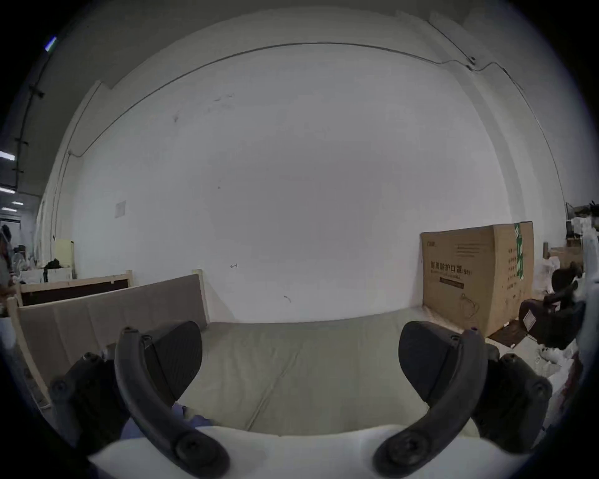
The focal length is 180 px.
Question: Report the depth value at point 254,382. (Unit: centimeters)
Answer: ~48.6 centimeters

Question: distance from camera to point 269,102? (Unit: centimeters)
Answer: ~110.1 centimeters

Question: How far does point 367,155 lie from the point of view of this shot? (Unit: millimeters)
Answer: ~1042 millimeters

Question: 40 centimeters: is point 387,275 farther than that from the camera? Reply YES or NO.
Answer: YES

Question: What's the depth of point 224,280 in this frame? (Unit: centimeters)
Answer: ~108.7 centimeters

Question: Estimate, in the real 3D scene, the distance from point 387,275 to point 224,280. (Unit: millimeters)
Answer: ~1058 millimeters

